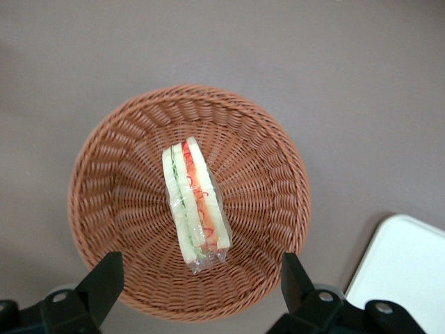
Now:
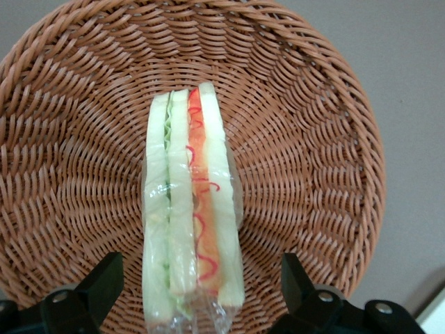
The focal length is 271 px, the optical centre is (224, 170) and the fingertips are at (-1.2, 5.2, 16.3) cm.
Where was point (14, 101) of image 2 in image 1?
[88, 173]
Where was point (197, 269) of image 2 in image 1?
[204, 233]
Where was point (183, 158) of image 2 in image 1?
[187, 183]
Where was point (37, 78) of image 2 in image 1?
[97, 157]
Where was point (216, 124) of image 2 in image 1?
[200, 161]
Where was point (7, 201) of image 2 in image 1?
[92, 230]
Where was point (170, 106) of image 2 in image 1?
[173, 156]
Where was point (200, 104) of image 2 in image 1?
[189, 150]
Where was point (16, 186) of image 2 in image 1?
[94, 221]
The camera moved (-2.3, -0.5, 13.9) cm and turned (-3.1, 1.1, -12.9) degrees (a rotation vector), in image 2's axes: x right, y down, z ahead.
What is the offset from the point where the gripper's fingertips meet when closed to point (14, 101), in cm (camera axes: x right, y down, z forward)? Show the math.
In image 1: (88, 173)
Lens distortion: small
Without the rotation = (88, 173) rotated by (3.1, -1.1, 12.9) degrees = (85, 127)
Disparity in x = 85 - 14 = 71 px
Pixels from centre = 85 - 224 = -139 px
Depth = (focal length · move right - pixels from centre · move ahead) / disparity = (271 · (-2.3) - (-139) · 13.9) / 71 = (-623.3 - (-1932.1)) / 71 = 1308.8 / 71 = 18.4 cm
Right of the camera ≈ -14.4 cm
Down from the camera ≈ -4.8 cm
Offset = (right, down, depth) - fingertips = (-14.4, -4.8, 18.4) - (-1.2, 5.2, 16.3) = (-13.2, -10.0, 2.1) cm
Would closing now pinch that exact spot? no
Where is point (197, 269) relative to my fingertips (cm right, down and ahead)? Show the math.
In image 1: (204, 233)
Lens distortion: small
Without the rotation = (204, 233) rotated by (3.1, -1.1, 12.9) degrees = (187, 211)
Disparity in y = 211 - 269 = -58 px
Pixels from centre = 211 - 170 = 41 px
Depth = (focal length · move down - pixels from centre · move ahead) / disparity = (271 · (-0.5) - 41 · 13.9) / (-58) = (-135.5 - 569.9) / (-58) = -705.4 / (-58) = 12.2 cm
Right of the camera = (x - centre x) · depth / focal length = (197 - 224) · 12.2 / 271 = -1.2 cm
Down from the camera = (y - centre y) · depth / focal length = (269 - 170) · 12.2 / 271 = 4.5 cm
Offset = (right, down, depth) - fingertips = (-1.2, 4.5, 12.2) - (-1.2, 5.2, 16.3) = (0.0, -0.7, -4.1) cm
Would closing now pinch that exact spot? maybe
